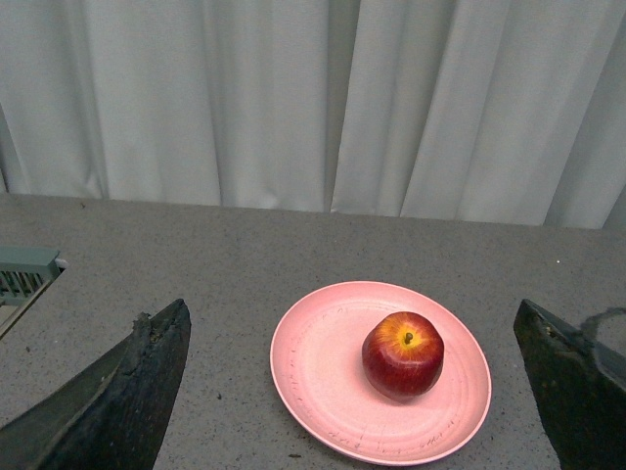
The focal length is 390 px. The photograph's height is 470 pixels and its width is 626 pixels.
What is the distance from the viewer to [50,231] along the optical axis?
61.8 cm

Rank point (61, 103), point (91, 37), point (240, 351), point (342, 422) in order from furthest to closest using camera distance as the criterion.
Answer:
point (61, 103)
point (91, 37)
point (240, 351)
point (342, 422)

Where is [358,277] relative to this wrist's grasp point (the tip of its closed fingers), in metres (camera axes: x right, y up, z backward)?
(0.056, -0.033, -0.456)

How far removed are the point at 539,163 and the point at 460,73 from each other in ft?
0.713

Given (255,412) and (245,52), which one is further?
(245,52)

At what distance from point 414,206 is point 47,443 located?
67.4 centimetres

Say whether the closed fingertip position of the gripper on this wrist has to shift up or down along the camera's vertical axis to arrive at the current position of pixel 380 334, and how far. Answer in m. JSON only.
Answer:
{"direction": "down", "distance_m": 0.070}

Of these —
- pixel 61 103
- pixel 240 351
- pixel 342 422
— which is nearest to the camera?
pixel 342 422

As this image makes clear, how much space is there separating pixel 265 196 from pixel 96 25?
350 millimetres

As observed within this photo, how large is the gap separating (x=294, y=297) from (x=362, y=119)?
28.9 cm

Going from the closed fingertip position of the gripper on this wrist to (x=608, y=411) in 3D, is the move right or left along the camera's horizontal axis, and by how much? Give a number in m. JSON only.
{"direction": "right", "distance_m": 0.044}

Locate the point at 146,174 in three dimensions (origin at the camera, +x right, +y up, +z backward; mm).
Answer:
(-289, 116, -680)

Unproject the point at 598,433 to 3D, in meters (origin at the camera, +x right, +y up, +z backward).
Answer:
(0.054, -0.036, -0.073)

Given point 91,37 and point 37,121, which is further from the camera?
point 37,121

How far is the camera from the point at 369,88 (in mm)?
570

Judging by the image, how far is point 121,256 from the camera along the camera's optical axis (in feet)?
1.879

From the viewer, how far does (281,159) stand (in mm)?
653

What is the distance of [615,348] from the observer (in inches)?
18.72

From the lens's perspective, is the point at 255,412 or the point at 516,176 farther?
the point at 516,176

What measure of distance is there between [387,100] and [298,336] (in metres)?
0.372

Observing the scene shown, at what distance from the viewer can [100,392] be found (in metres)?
0.066

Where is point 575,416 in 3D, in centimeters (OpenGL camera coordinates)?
(5.3, -3.6, -7.8)

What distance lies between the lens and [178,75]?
22.82 inches

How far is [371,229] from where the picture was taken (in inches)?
26.33

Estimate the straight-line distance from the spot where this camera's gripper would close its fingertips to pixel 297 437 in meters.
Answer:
0.304

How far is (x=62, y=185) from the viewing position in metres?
0.700

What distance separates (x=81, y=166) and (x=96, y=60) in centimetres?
19.9
